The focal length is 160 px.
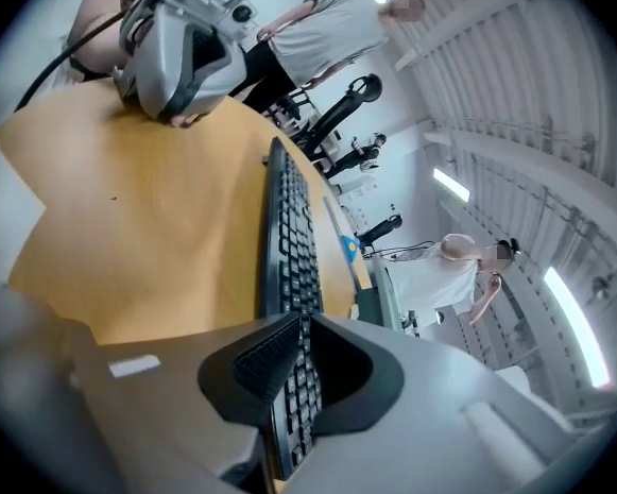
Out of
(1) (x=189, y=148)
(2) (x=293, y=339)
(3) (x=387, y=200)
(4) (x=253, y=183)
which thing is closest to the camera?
(2) (x=293, y=339)

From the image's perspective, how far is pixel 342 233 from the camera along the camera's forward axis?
532 mm

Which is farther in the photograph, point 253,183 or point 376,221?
point 376,221

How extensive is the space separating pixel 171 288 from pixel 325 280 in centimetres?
26.0

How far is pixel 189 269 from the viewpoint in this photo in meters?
0.11

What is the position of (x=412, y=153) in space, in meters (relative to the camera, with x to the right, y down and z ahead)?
(2.428, -2.145, 2.985)

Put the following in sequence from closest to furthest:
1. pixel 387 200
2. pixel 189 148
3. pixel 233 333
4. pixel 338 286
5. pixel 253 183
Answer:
pixel 233 333
pixel 189 148
pixel 253 183
pixel 338 286
pixel 387 200

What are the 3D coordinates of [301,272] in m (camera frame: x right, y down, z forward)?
(-0.010, 0.033, 0.207)

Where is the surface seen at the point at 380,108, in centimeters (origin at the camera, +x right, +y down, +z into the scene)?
(156.8, -296.4, 259.0)

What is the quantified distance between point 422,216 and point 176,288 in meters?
4.89

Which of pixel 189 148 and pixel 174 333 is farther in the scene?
pixel 189 148

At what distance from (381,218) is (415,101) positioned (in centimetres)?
295.5

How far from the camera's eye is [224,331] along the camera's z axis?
72mm

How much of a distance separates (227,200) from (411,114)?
14.419ft

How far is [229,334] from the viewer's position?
0.07 m

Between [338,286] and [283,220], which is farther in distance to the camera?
[338,286]

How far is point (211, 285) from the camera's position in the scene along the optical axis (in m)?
0.12

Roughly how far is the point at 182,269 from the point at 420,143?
450.2cm

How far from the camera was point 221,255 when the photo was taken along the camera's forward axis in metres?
0.14

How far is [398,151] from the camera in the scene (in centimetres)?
302.2

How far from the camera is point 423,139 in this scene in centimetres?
276.1

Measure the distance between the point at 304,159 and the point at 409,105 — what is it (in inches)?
160.16

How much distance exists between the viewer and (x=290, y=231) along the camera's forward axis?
0.703ft
